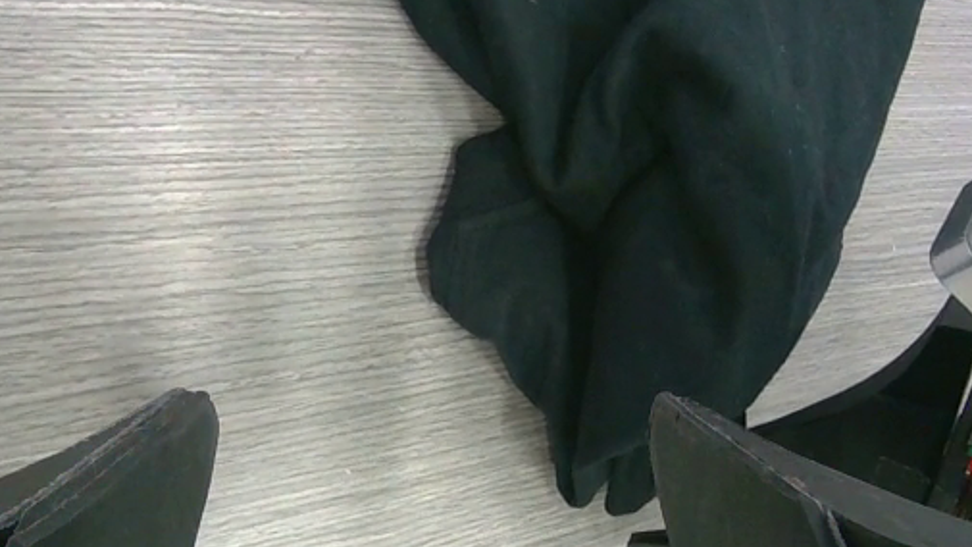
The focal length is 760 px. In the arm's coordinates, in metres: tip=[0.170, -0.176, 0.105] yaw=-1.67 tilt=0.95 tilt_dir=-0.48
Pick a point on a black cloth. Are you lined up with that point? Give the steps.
Black cloth: pixel (684, 29)
Where the gripper would land if it went straight down: (295, 376)
Offset right in the picture ~ 0.088 m
Offset up in the picture ~ 0.098 m
Picture right, in the arm's axes = (cos(yaw), sin(yaw)) = (cos(-1.67), sin(-1.67)) = (-0.099, -0.995)
Picture up, in the arm's axes = (-sin(yaw), cos(yaw)) = (0.995, -0.099)
Move = offset right * picture right + offset up * picture up = 0.088 * (-0.099, -0.995) + 0.098 * (0.995, -0.099) = (0.089, -0.097) m
Goal = tip + move = (0.170, -0.176) + (0.089, -0.097) = (0.259, -0.273) m
Length of the move = sqrt(0.089**2 + (-0.097)**2) = 0.132 m
Lined up (within 0.02 m)? 0.132 >= 0.02, so no
